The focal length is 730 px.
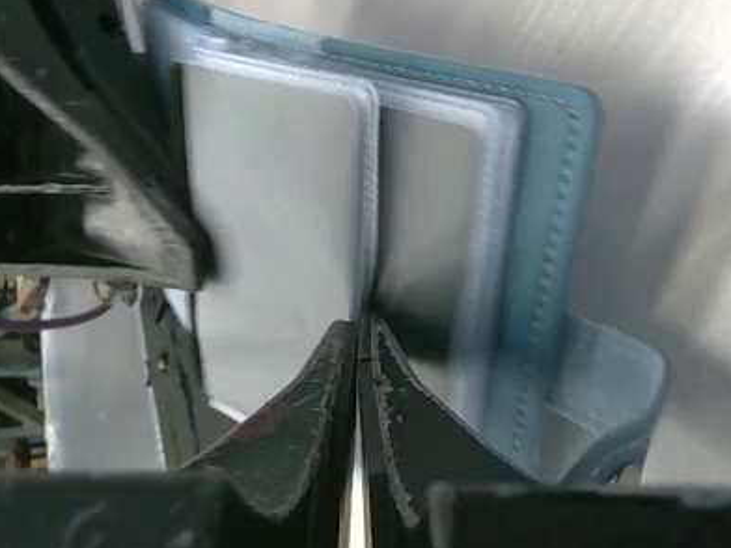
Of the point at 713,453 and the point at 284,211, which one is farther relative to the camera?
the point at 284,211

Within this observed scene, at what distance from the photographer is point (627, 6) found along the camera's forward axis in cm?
14.0

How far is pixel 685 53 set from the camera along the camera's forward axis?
129mm

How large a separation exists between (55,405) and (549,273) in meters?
0.819

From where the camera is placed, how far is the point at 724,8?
0.400 ft

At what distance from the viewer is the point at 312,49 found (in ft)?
0.461

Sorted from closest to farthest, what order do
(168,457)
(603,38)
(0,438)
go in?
(603,38) < (168,457) < (0,438)

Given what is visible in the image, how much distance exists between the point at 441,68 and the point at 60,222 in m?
0.127

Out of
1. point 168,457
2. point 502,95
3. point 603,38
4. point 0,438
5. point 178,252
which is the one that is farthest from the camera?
point 0,438

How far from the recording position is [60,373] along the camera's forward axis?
0.818 meters

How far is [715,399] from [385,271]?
0.203 feet

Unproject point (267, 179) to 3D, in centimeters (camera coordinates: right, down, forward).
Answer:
(-2.0, -1.9, 14.7)

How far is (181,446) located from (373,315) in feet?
0.893

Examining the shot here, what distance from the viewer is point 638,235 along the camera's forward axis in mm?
137

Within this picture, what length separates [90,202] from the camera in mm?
188

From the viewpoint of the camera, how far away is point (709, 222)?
124 millimetres

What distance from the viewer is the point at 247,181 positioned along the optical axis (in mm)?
151

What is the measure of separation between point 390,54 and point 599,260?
58mm

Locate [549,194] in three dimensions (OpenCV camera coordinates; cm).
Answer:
(3.1, -1.3, 12.1)

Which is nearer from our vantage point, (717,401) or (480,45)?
(717,401)

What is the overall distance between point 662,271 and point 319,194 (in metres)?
0.065

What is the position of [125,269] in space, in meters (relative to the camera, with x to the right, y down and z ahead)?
(-0.060, -0.001, 0.185)
